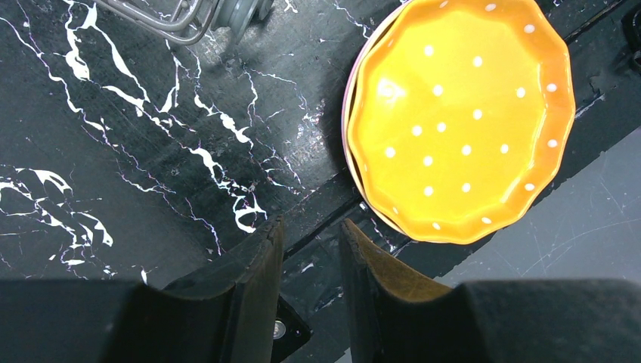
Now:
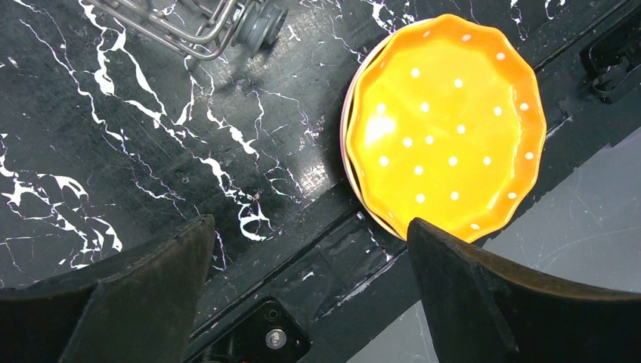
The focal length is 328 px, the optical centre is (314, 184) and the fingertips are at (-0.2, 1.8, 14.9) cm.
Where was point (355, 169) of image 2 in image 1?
[357, 162]
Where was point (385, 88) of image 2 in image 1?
[393, 69]
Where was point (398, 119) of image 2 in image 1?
[407, 104]
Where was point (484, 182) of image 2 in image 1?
[499, 172]
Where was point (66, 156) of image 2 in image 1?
[44, 148]
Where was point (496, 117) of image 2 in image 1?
[518, 100]
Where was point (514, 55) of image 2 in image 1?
[545, 27]
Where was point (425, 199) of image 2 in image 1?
[433, 192]
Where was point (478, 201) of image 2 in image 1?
[492, 193]
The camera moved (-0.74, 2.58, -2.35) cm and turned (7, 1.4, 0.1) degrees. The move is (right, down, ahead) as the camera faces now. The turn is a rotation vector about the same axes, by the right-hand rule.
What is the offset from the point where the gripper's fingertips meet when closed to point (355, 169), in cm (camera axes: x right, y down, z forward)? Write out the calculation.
In image 1: (357, 162)
Lens distortion: small
Without the rotation = (357, 162) rotated by (-7, -1.4, -0.1) degrees = (349, 202)
Parallax in y = 202 − 169 = 33 px
Pixels from centre = 202 − 184 = 18 px
Depth = (focal length × move down − pixels from centre × move ahead) / parallax = (328 × 2.58 − 18 × (-2.35)) / 33 = (846.24 − (-42.3)) / 33 = 888.54 / 33 = 26.9 cm
Right of the camera = (x − centre x) × depth / focal length = (355 − 314) × 26.9 / 328 = 3.4 cm
Down from the camera = (y − centre y) × depth / focal length = (169 − 184) × 26.9 / 328 = -1.2 cm
Offset = (right, down, depth) − fingertips = (3.4, -1.2, 26.9) − (-0.2, 1.8, 14.9) = (3.6, -3.0, 12.0) cm
If I closed now, would that point be between the fingertips? no
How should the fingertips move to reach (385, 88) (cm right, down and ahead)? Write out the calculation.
In image 1: (393, 69)
Lens distortion: small
Without the rotation = (393, 69) rotated by (-7, -1.4, -0.1) degrees = (382, 113)
Parallax in y = 113 − 88 = 25 px
Pixels from centre = 113 − 184 = -71 px
Depth = (focal length × move down − pixels from centre × move ahead) / parallax = (328 × 2.58 − (-71) × (-2.35)) / 25 = (846.24 − 166.85) / 25 = 679.39 / 25 = 27.2 cm
Right of the camera = (x − centre x) × depth / focal length = (385 − 314) × 27.2 / 328 = 5.9 cm
Down from the camera = (y − centre y) × depth / focal length = (88 − 184) × 27.2 / 328 = -8.0 cm
Offset = (right, down, depth) − fingertips = (5.9, -8.0, 27.2) − (-0.2, 1.8, 14.9) = (6.1, -9.8, 12.3) cm
If I closed now, would that point be between the fingertips? no
